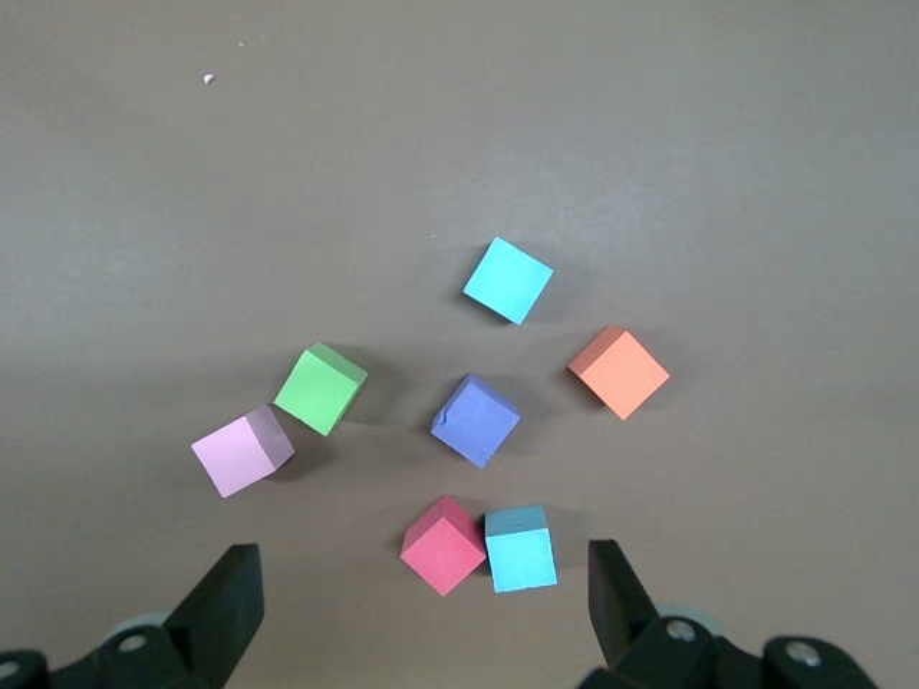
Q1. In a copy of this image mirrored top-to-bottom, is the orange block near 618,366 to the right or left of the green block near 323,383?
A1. Right

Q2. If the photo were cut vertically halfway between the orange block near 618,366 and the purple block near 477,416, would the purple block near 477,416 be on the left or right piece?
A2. Left

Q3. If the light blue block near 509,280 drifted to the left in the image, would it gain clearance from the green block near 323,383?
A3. No

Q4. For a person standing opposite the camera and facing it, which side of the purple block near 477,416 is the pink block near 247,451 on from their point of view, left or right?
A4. Right

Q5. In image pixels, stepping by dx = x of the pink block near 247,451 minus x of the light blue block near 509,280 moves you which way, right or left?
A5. Left

